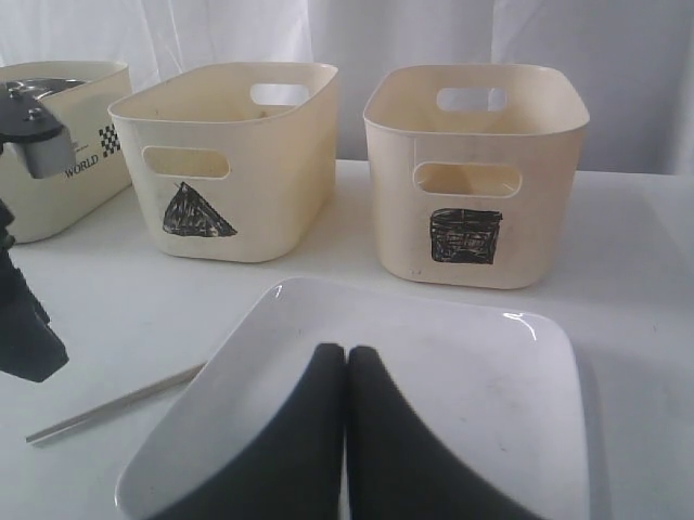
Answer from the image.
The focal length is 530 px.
which one is more distant pixel 542,170 or pixel 538,433 pixel 542,170
I'm trying to figure out how much farther back pixel 576,218 is than pixel 617,480. Any idea? A rough figure will do. 274 mm
Depth reading at pixel 418,339? A rough figure will do. 398 mm
quick q: pixel 648,229 farther from cam than pixel 515,402? Yes or no? yes
Between pixel 648,229 and pixel 515,402, what's the distance? A rough figure will do. 298 mm
